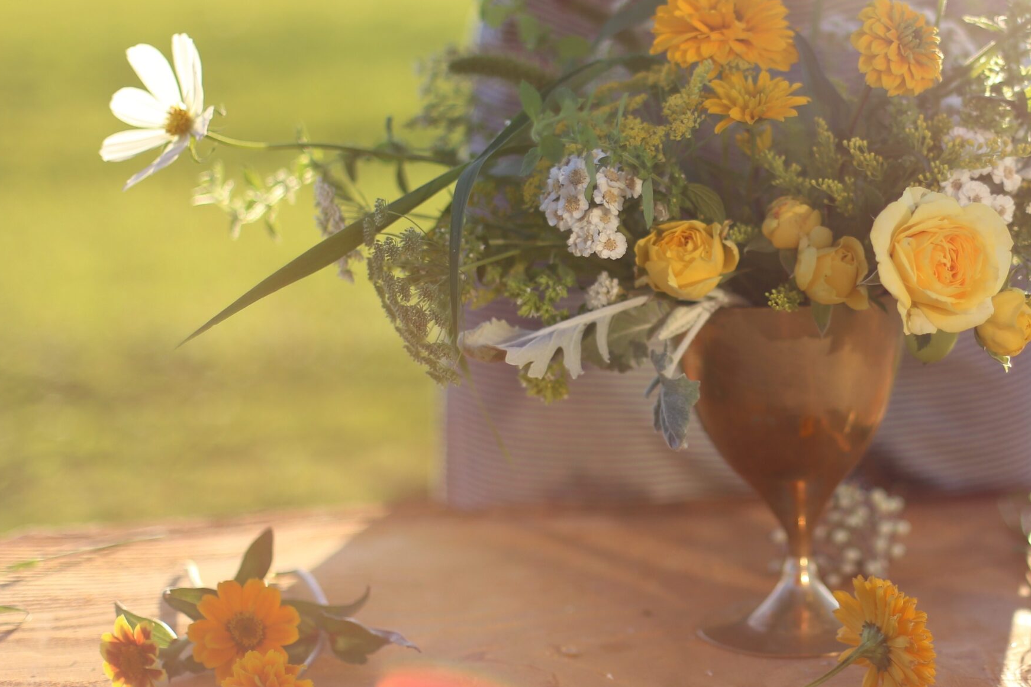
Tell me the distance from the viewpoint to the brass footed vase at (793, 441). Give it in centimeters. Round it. 81 centimeters
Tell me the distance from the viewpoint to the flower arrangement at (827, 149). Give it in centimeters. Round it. 77 centimeters
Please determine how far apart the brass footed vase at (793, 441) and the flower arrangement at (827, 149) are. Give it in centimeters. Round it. 13 centimeters
